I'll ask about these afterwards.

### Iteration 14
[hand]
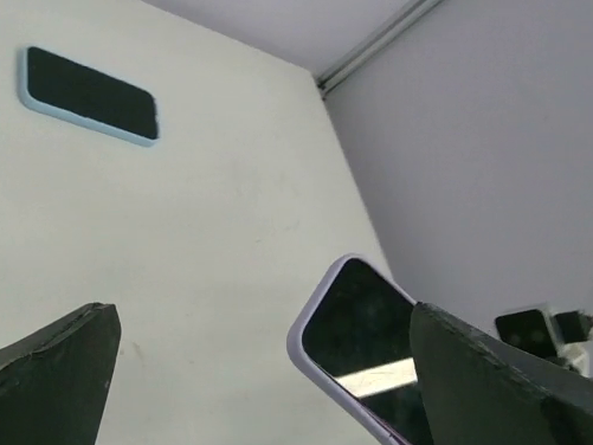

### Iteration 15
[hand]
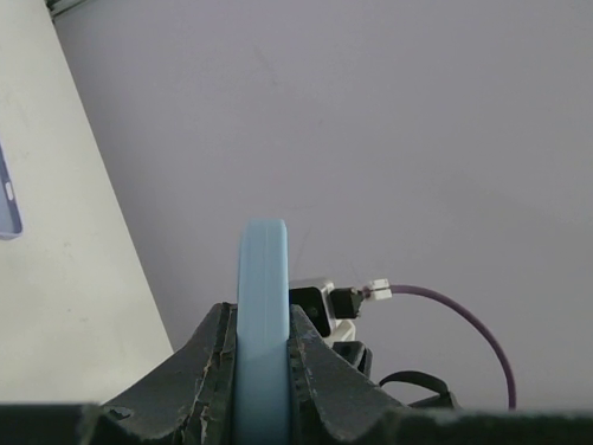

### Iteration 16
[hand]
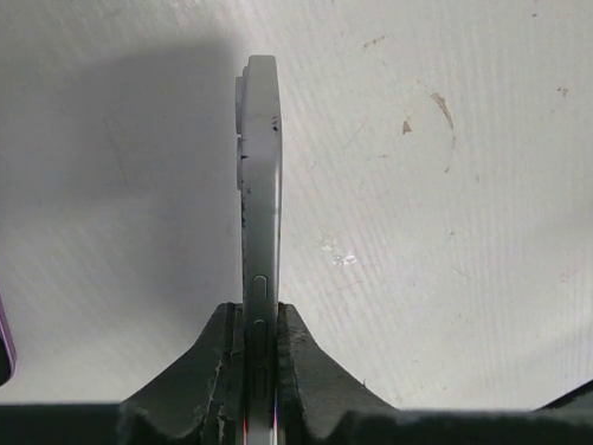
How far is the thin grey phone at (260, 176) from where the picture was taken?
9.8 centimeters
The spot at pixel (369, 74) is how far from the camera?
18.5 centimeters
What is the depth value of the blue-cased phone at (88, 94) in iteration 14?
53.6 centimeters
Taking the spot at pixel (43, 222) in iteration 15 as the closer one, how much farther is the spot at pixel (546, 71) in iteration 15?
15.2 centimeters
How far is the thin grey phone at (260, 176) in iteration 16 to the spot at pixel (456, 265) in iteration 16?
17.3 centimeters
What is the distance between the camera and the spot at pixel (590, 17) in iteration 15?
72.2 centimeters
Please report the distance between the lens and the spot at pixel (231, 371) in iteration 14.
51.1 centimeters
